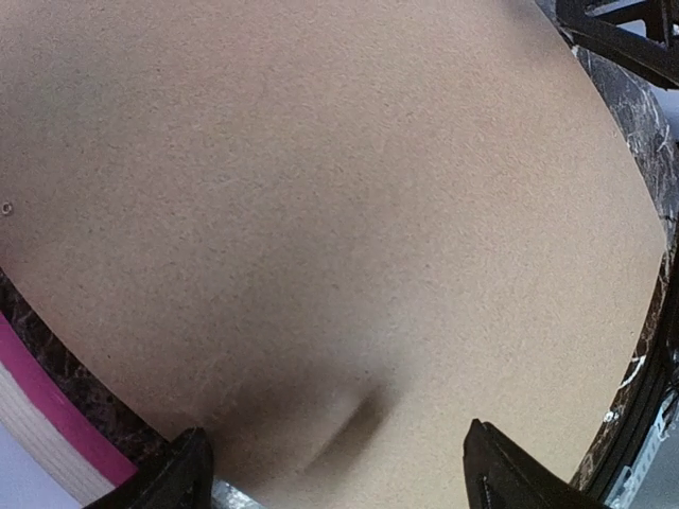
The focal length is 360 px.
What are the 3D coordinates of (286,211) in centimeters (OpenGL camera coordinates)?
(-1.4, 1.4, -11.5)

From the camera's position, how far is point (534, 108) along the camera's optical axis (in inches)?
6.42

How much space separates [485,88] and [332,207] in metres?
0.102

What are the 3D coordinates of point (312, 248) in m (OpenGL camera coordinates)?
(-0.006, 0.002, -0.117)

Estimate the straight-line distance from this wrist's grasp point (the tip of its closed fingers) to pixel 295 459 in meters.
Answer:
0.027

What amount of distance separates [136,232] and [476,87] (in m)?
0.154

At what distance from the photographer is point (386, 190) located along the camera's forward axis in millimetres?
127

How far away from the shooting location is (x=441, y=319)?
132 millimetres

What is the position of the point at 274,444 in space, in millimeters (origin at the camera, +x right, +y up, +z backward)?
(-18, -62, -108)

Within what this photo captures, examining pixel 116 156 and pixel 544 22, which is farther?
pixel 544 22

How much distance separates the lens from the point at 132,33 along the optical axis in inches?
3.88

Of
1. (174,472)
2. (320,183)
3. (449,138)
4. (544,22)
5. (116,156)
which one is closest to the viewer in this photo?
(174,472)

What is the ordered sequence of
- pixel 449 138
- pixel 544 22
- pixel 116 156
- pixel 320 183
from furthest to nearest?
pixel 544 22 > pixel 449 138 > pixel 320 183 > pixel 116 156

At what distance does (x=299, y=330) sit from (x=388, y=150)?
7.1 centimetres

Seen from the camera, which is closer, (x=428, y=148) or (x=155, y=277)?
(x=155, y=277)

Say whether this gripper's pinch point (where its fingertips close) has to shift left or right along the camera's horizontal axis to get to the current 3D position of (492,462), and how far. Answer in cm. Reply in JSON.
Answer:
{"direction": "right", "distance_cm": 3.7}

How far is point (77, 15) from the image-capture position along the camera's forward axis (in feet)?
0.299

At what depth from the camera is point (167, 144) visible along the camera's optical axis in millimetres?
103

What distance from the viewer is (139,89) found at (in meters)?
0.100

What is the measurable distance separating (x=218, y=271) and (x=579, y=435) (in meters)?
0.217

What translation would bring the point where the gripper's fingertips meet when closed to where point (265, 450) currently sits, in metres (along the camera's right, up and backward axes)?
(-0.024, -0.010, -0.014)

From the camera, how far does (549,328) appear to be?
0.508 ft

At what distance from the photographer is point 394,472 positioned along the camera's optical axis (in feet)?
0.400

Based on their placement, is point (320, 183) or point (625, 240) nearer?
point (320, 183)

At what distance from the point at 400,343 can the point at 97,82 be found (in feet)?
0.457

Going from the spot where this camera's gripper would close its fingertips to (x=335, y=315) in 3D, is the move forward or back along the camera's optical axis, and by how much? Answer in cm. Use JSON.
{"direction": "forward", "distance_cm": 2.6}
